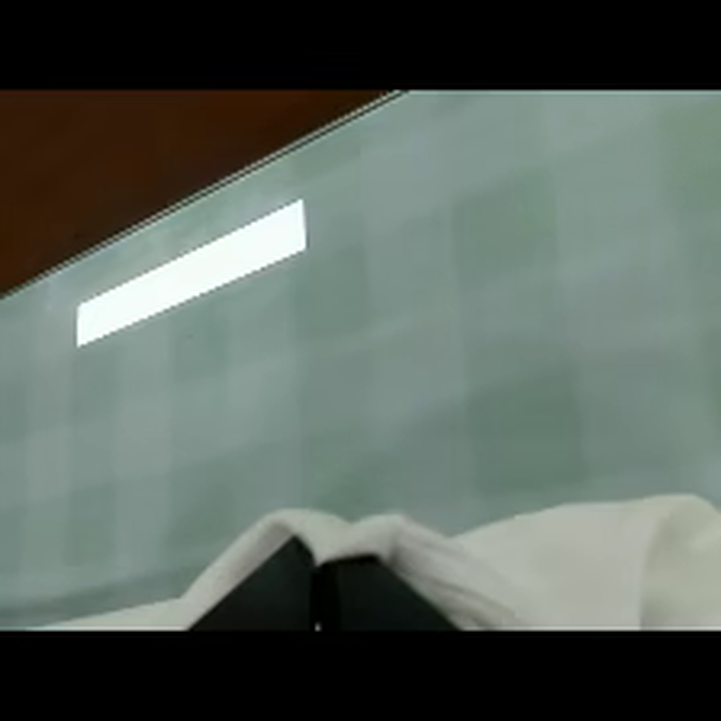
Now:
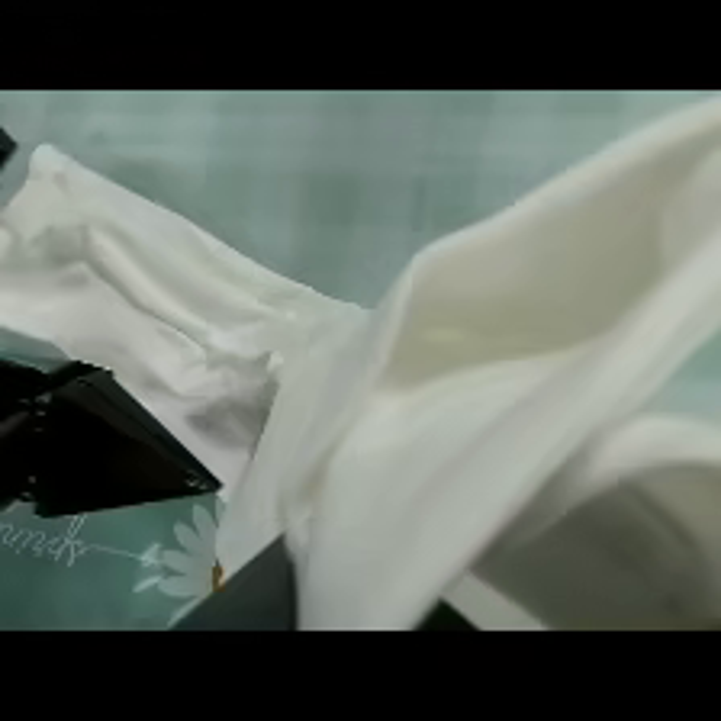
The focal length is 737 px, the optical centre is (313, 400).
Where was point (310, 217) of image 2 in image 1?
out of view
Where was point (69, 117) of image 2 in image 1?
out of view
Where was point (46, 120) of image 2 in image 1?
out of view
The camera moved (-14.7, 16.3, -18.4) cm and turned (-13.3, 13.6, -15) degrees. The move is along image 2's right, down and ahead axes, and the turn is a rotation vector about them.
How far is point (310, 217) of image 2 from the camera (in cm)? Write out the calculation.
In image 1: out of view, so can't triangulate
Depth by eye ≈ 49.8 cm
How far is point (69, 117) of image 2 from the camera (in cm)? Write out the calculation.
In image 1: out of view, so can't triangulate
Depth by eye ≈ 56.9 cm
